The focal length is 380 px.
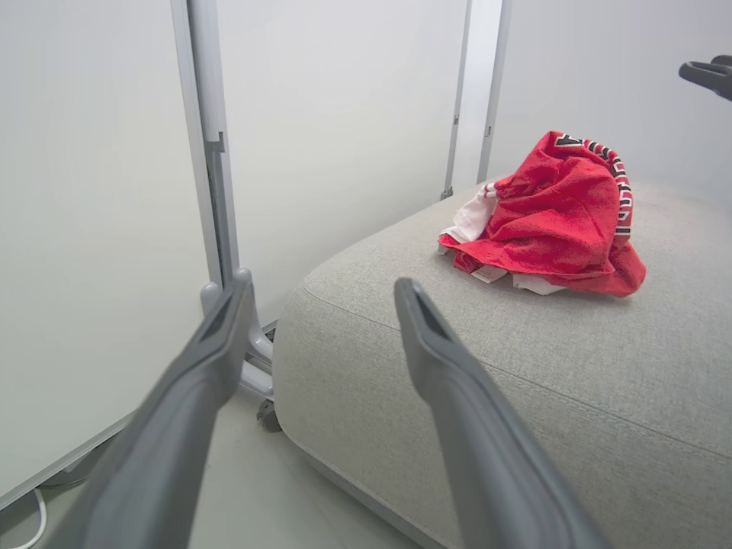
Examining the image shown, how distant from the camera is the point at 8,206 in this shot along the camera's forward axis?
0.384 m

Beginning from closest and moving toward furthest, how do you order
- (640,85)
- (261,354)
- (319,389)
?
(319,389) < (261,354) < (640,85)

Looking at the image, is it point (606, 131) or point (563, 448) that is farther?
point (606, 131)

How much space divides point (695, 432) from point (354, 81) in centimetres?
86.5

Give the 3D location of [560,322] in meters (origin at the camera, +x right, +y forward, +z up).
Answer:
(0.181, 0.362, -0.044)

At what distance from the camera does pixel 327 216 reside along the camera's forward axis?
0.925 m

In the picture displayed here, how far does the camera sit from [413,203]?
4.438 feet

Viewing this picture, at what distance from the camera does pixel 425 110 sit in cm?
123.1

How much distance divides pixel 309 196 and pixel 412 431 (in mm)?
604

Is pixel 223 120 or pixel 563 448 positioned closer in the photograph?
pixel 563 448

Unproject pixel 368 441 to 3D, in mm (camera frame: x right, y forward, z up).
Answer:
(3, 419, -184)

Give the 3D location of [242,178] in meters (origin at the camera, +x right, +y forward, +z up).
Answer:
(-0.227, 0.670, 0.179)

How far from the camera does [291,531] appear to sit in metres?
0.524

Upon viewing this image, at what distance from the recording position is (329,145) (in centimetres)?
85.5

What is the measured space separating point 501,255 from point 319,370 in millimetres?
239

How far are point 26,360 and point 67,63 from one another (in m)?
0.377

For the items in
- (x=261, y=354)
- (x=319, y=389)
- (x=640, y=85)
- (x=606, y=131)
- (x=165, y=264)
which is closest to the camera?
(x=319, y=389)

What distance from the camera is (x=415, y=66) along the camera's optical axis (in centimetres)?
109.6

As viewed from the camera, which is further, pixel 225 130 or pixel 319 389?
pixel 225 130

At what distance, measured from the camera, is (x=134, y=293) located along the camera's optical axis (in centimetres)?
54.8

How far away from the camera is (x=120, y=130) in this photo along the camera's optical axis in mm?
468

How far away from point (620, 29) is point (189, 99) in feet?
3.907

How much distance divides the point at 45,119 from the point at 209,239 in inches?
11.63
